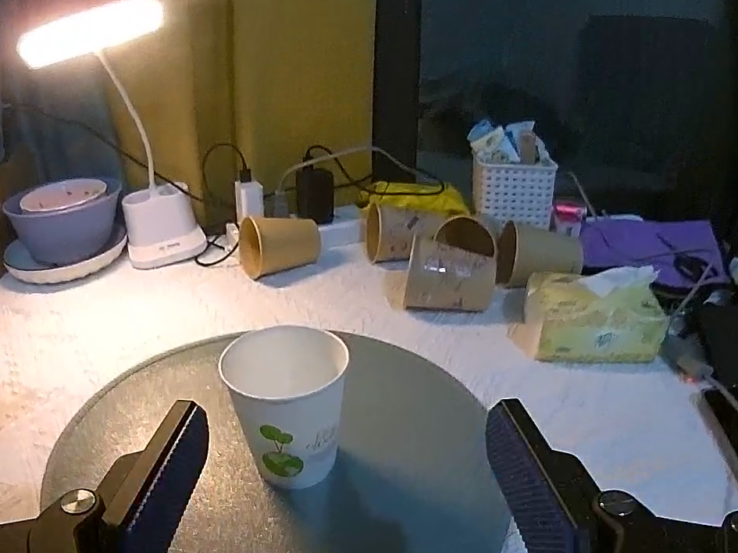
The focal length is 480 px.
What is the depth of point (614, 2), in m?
0.659
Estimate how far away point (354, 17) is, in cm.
52.5
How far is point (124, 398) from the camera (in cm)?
34.3
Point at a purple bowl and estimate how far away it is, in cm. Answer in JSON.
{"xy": [64, 237], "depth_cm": 50.2}
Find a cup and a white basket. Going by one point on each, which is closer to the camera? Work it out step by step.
Cup: at (281, 378), depth ≈ 29.4 cm
White basket: at (507, 190), depth ≈ 55.8 cm
Compare the depths: 29.4 < 55.8
Closer: cup
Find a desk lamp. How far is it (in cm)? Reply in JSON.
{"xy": [164, 233], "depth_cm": 59.1}
